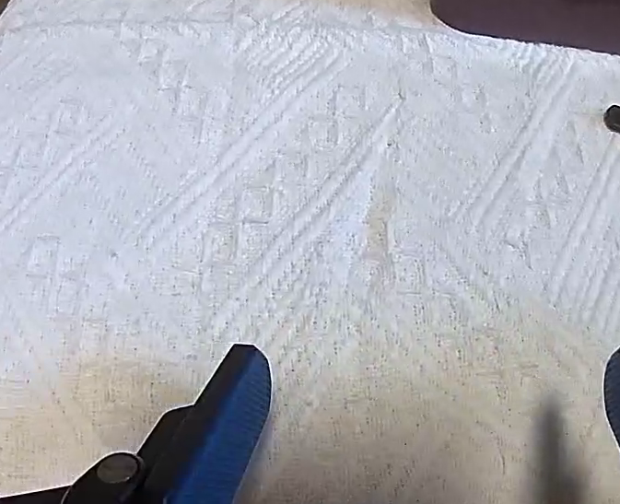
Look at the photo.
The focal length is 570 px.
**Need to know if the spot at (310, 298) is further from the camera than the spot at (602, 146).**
No.

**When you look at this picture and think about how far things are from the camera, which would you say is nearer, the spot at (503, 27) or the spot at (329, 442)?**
The spot at (329, 442).

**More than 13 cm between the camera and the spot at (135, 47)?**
Yes.

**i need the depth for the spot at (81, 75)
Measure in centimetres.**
20.0 cm.

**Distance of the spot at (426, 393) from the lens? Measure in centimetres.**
14.9 cm.

